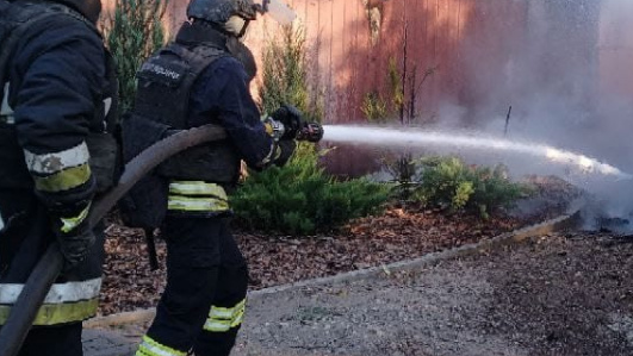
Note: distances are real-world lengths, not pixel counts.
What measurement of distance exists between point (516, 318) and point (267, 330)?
1.50 metres

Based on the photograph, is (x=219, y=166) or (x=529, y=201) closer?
(x=219, y=166)

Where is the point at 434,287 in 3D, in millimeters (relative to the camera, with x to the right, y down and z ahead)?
(803, 747, 6582)

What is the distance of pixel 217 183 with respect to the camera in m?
4.46

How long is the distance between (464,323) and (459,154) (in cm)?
453

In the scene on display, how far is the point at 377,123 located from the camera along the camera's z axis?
10736 mm

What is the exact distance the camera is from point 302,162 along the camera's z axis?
8.46 metres

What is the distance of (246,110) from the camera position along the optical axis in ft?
14.5

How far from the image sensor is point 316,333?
5.68 metres

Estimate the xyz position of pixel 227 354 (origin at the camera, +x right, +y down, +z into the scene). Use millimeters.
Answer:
(-405, 823, 4705)

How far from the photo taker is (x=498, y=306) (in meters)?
6.13

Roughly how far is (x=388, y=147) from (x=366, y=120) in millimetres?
468

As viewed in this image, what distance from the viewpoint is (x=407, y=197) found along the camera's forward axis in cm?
894

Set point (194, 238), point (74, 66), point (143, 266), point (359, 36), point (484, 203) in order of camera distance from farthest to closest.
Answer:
point (359, 36) → point (484, 203) → point (143, 266) → point (194, 238) → point (74, 66)

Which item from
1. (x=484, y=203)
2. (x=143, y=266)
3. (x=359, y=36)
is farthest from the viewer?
(x=359, y=36)

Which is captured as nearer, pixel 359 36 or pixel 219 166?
pixel 219 166

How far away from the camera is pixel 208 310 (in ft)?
14.3

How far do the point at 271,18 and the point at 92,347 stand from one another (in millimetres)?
5261

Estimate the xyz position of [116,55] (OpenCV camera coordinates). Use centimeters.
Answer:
(-162, -102, 829)

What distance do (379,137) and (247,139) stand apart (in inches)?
243

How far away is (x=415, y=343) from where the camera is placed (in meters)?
5.48

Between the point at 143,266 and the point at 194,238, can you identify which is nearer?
the point at 194,238

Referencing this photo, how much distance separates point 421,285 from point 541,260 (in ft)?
3.77
